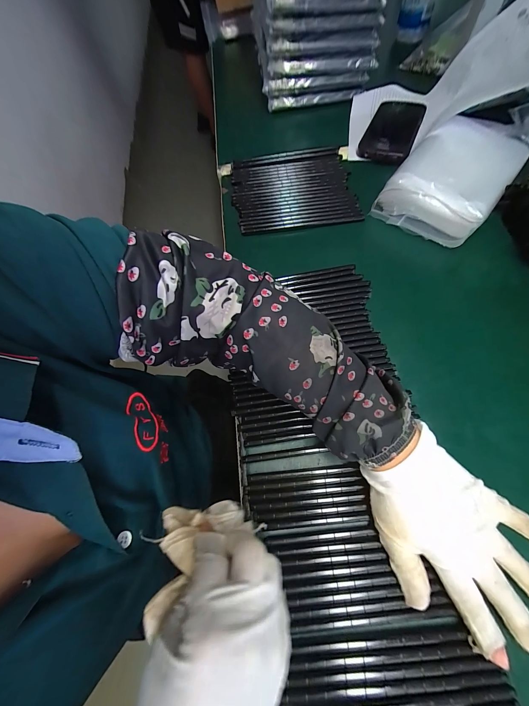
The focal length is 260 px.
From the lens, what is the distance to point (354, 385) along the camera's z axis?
0.188 m

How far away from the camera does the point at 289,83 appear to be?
1.637ft

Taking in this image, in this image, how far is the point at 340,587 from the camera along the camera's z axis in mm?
192

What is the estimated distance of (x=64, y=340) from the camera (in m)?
0.153

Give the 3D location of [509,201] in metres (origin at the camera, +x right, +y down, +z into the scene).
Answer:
(0.330, -0.200, 0.341)

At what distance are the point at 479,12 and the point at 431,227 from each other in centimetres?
41.0

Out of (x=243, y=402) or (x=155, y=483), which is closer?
(x=155, y=483)

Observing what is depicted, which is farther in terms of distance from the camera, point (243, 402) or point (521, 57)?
point (521, 57)

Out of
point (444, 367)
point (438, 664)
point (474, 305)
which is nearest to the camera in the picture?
point (438, 664)

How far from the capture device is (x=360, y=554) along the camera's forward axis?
20.1 cm

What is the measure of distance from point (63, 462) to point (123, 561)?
0.095m

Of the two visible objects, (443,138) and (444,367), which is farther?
(443,138)

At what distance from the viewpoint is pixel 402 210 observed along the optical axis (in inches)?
13.98

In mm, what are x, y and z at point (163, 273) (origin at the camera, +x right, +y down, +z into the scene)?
(-62, -48, 166)

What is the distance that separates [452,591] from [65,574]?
26.2 cm

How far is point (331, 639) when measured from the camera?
18.0 cm

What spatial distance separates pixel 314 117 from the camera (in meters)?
0.539

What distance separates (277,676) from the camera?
0.439 ft

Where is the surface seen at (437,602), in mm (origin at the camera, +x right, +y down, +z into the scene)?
(135, 195, 182)

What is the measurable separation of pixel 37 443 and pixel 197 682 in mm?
139

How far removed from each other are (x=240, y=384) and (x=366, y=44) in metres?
0.643

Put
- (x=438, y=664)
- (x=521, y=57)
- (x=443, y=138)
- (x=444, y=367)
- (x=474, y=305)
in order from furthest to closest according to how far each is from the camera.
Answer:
1. (x=521, y=57)
2. (x=443, y=138)
3. (x=474, y=305)
4. (x=444, y=367)
5. (x=438, y=664)

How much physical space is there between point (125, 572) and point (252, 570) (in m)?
0.097
